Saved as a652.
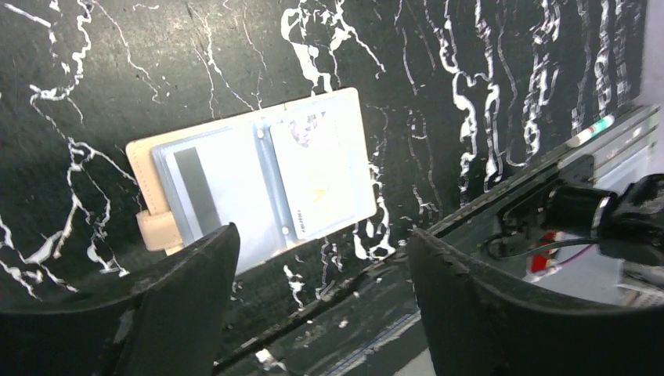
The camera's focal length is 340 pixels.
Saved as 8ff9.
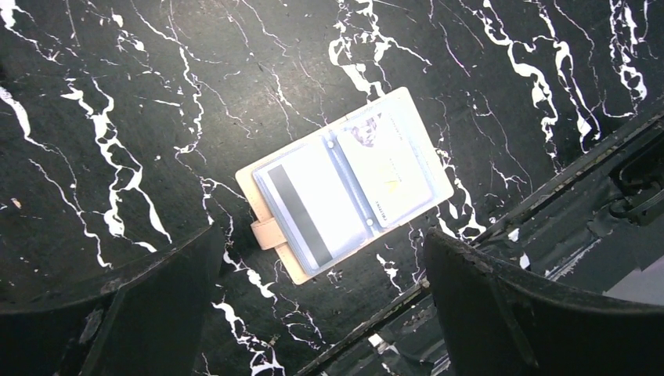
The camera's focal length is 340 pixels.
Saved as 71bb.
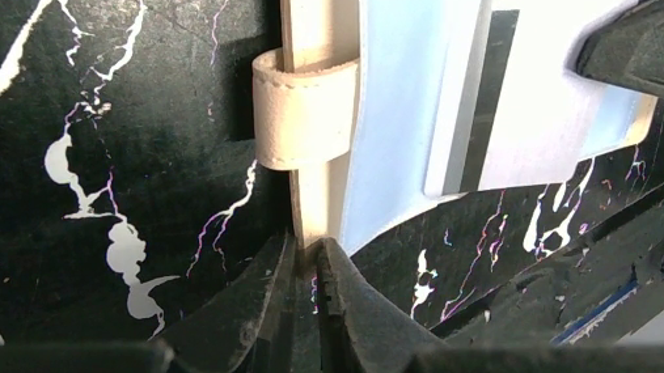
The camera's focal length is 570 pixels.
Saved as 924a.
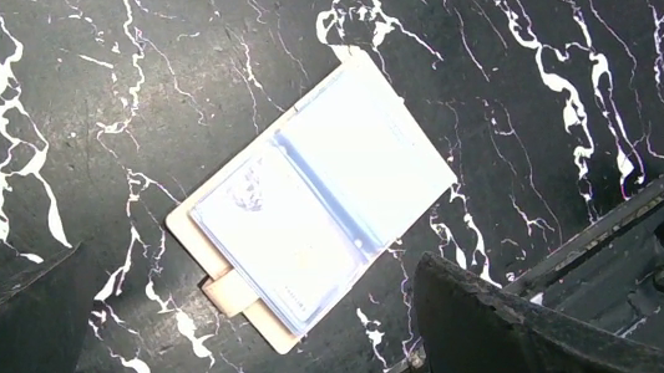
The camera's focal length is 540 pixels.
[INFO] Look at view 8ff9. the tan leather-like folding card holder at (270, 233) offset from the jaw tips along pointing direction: 0.059 m
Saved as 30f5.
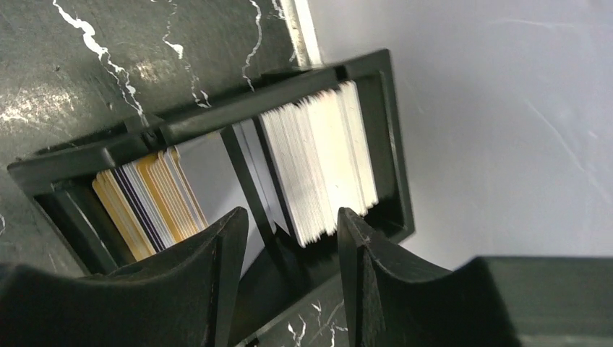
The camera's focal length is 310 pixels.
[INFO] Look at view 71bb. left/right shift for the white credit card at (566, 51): right: 0.077 m
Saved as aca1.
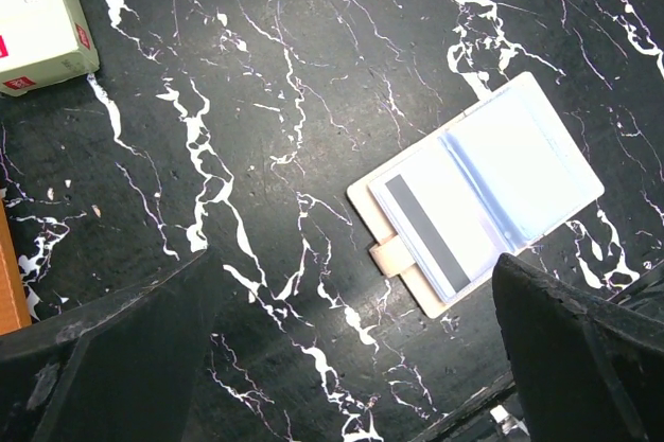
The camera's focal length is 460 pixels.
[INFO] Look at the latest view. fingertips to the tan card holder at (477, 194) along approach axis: 0.121 m
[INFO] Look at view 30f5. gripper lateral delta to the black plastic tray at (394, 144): right: 0.060 m
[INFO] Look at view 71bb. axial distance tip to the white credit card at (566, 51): 0.052 m
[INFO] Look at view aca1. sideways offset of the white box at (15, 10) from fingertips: left: 0.188 m
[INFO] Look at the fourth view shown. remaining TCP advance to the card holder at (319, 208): 0.110 m
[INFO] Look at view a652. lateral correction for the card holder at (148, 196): left
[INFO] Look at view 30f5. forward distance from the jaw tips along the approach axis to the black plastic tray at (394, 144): 0.049 m
